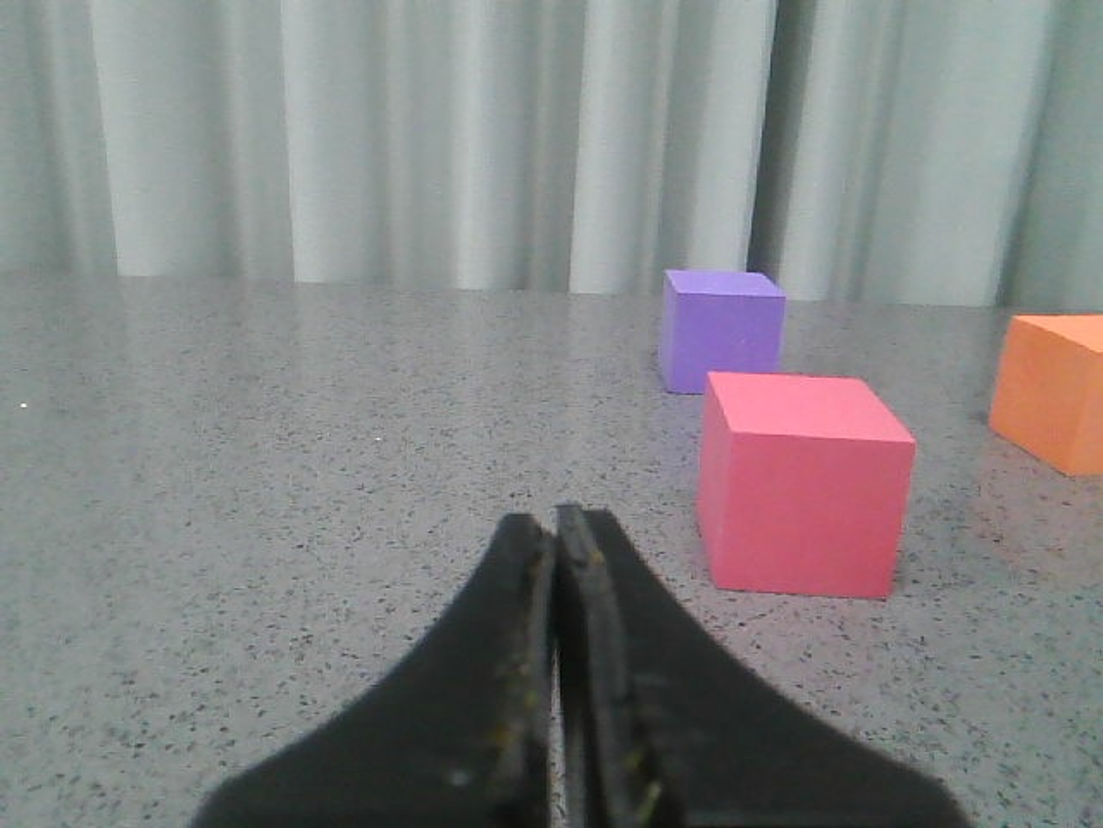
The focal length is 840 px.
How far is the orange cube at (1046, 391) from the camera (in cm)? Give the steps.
True span ≈ 7.2 cm
Edges: (1046, 316), (1046, 461)
Apparent span = 461 − 316 = 145 px
Distance = focal length × true span / apparent span = 840 × 7.2 / 145 = 41.7 cm
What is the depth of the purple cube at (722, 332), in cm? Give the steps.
True span ≈ 6.7 cm
Edges: (663, 330), (783, 336)
Apparent span = √((783 − 663)² + (336 − 330)²) = 120 px
Distance = focal length × true span / apparent span = 840 × 6.7 / 120 = 46.9 cm
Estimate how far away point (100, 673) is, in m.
0.25
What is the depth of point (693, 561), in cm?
31.7
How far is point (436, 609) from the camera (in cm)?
28.1
